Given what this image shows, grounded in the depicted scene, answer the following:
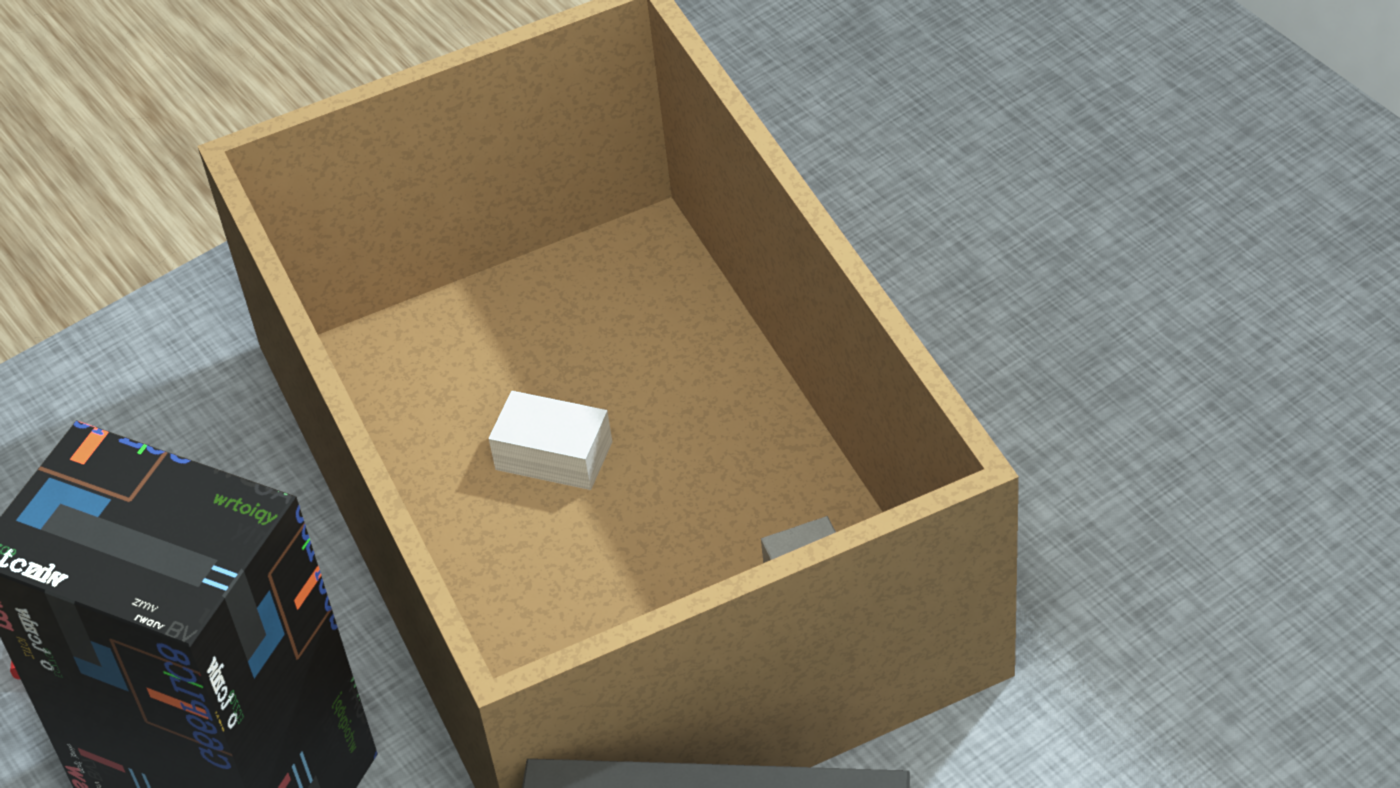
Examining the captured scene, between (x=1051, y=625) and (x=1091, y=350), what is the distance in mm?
141

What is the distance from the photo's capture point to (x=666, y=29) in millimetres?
1070

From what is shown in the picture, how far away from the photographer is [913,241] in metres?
1.14

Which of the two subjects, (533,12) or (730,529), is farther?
(533,12)

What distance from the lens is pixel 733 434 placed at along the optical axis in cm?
107.6

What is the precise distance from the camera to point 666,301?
1.13 metres

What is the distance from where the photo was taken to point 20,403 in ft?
3.68

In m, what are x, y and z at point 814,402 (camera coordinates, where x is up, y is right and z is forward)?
(-0.003, 0.047, 1.077)

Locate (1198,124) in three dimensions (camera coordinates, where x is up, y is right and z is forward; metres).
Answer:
(0.120, 0.222, 1.175)

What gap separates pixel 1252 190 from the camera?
3.760 feet

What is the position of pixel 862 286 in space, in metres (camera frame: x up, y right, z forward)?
(0.039, 0.059, 0.965)

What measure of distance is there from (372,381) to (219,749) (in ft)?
0.85

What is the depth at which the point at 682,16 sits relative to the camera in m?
1.07

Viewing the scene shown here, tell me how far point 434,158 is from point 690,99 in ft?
0.36

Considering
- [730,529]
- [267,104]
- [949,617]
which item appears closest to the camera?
[949,617]

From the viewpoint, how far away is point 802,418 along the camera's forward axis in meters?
1.08

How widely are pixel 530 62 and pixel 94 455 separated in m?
0.28

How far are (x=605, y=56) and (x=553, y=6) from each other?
3.797 feet

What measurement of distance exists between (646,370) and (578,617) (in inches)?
5.02

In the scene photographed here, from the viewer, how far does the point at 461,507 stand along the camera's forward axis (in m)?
1.06

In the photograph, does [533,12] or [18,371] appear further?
[533,12]

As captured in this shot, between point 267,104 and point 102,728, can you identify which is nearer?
point 102,728

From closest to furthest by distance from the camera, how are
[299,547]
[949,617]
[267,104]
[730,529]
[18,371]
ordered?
1. [299,547]
2. [949,617]
3. [730,529]
4. [18,371]
5. [267,104]
